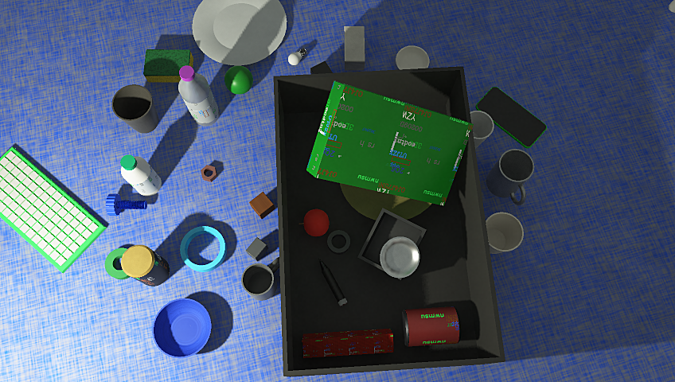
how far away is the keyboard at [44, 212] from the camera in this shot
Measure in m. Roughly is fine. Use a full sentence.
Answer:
From where the picture was taken, the keyboard at [44, 212] is about 1.3 m away.
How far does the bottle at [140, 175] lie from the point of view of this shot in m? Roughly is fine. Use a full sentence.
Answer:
From where the picture was taken, the bottle at [140, 175] is about 1.2 m away.
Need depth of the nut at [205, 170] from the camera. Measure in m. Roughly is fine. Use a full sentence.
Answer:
From where the picture was taken, the nut at [205, 170] is about 1.4 m away.
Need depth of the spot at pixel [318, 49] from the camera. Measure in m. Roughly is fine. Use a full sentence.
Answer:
The spot at pixel [318, 49] appears at a camera distance of 1.5 m.
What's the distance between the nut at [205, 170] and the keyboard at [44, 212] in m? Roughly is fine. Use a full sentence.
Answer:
The distance of the nut at [205, 170] from the keyboard at [44, 212] is about 0.4 m.
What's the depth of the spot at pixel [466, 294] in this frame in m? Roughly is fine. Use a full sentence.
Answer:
Measured from the camera, the spot at pixel [466, 294] is 1.3 m away.
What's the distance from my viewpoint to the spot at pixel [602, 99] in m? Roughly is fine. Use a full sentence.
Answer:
The distance between the lens and the spot at pixel [602, 99] is 1.4 m.
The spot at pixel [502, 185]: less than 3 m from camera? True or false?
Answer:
true
